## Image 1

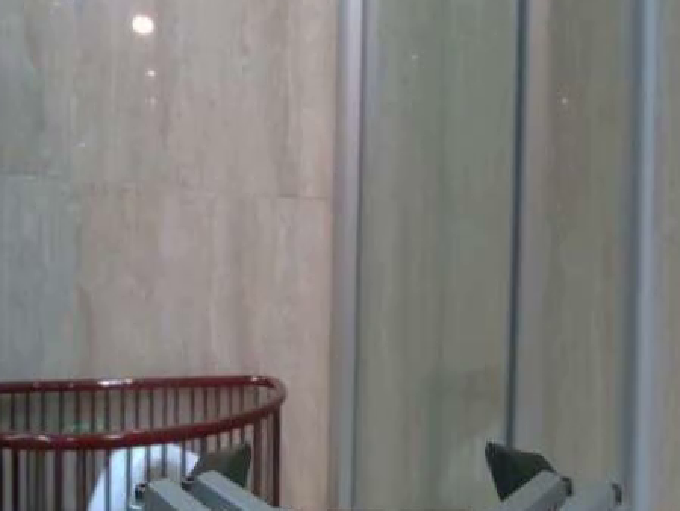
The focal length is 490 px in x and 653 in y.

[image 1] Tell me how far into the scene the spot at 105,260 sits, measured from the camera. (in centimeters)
It's roughly 66.2 cm from the lens.

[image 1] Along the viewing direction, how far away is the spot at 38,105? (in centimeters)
64.2 cm or so.

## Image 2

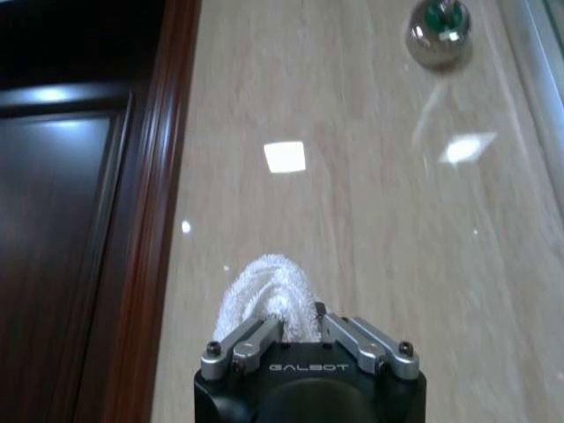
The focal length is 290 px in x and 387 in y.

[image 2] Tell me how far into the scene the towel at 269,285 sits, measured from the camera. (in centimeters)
18.9 cm from the camera.

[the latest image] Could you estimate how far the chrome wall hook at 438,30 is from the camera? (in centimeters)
The chrome wall hook at 438,30 sits about 39.9 cm away.

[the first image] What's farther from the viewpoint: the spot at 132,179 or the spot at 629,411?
That's the spot at 132,179.

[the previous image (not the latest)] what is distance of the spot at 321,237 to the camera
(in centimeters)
About 76.0 cm from the camera.

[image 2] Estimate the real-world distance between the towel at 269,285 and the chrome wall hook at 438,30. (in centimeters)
The distance is about 38.6 cm.

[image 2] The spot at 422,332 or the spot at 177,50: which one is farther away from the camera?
The spot at 177,50 is the more distant one.

